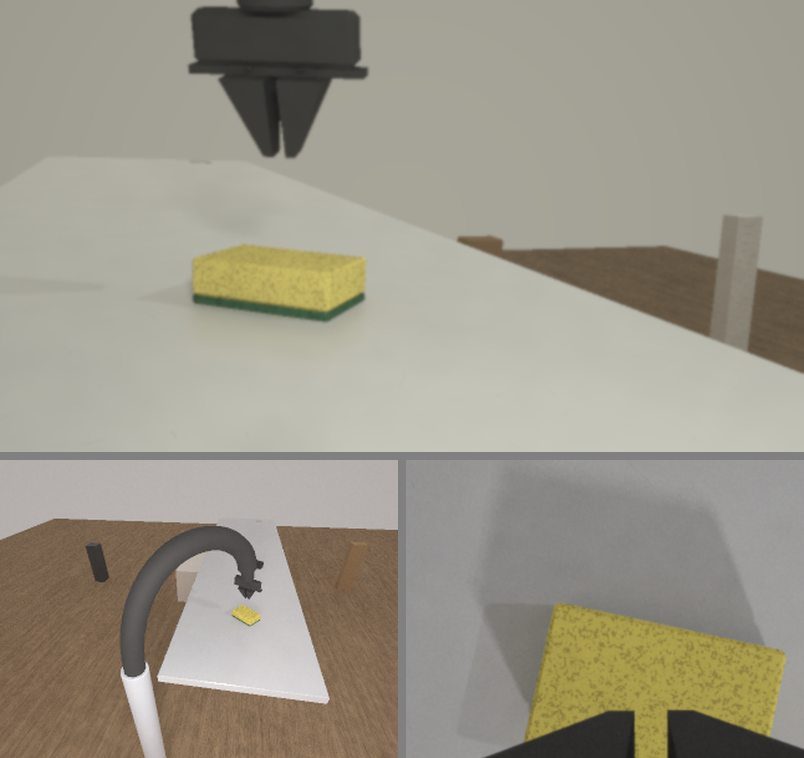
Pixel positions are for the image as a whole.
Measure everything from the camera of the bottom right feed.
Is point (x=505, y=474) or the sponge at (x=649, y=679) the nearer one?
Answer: sponge at (x=649, y=679)
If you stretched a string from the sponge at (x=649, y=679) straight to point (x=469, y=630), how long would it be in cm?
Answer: 9.5
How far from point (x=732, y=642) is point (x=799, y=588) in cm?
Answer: 5.5
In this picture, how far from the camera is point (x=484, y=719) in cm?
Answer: 22.5
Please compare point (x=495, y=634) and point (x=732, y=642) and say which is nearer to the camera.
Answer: point (x=732, y=642)
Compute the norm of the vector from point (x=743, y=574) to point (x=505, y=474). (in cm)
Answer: 12.8
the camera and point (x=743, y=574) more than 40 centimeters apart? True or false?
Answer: false
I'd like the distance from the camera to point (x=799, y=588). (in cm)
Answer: 21.2
